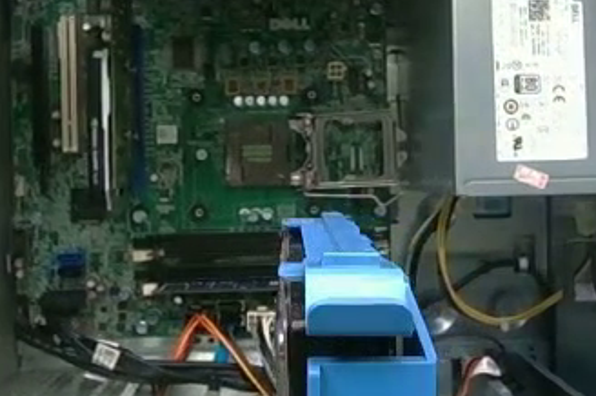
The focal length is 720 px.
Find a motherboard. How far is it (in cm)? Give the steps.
Location: (186, 122)
Edges: (13, 148), (397, 148)
Size in the image = 397 − 13 = 384 px
True size ≈ 24.6 cm
Distance from the camera = focal length × true size / size in the image = 720 × 24.6 / 384 = 46.1 cm
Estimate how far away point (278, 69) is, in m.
0.470
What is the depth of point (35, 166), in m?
0.463
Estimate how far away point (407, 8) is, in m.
0.432
